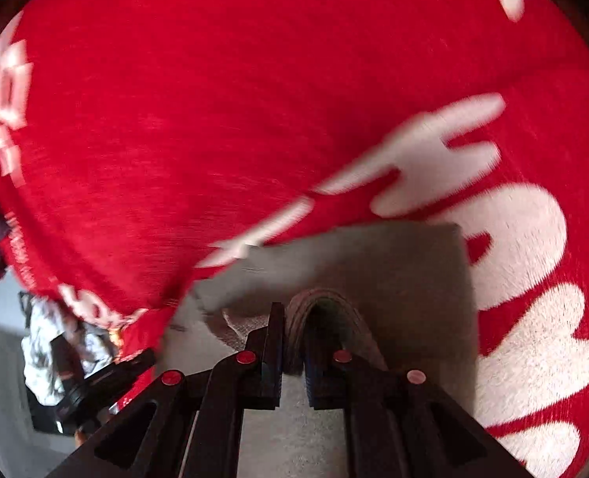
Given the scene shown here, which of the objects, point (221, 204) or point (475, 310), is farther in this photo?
point (221, 204)

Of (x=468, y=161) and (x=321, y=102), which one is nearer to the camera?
(x=321, y=102)

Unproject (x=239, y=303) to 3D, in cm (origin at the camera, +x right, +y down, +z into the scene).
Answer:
(-5.1, 6.0, 21.5)

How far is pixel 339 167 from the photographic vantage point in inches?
5.29

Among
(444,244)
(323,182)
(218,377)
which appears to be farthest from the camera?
(323,182)

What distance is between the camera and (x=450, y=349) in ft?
0.288

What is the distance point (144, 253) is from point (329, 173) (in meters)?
0.172

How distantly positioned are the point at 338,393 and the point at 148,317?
0.521m

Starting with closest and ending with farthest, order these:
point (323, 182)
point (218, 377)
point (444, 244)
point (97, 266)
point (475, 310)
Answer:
point (218, 377), point (475, 310), point (444, 244), point (323, 182), point (97, 266)

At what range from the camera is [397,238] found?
0.436 ft

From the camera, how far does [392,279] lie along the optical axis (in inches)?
4.87

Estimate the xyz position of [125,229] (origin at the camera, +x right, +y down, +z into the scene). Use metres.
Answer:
(-0.144, -0.009, 0.170)

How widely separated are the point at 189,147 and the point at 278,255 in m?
0.117

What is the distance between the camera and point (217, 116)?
9.7 centimetres

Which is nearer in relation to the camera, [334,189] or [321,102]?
[321,102]

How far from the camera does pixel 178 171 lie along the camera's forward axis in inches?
4.74

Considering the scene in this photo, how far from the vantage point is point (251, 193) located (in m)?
0.141

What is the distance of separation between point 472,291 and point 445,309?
18 millimetres

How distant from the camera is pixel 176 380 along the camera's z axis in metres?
0.060

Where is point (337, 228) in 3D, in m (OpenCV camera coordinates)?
(0.031, -0.007, 0.171)

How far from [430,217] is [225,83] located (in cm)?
13.4

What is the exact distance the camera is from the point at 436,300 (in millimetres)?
102

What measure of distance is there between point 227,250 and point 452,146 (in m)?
0.206
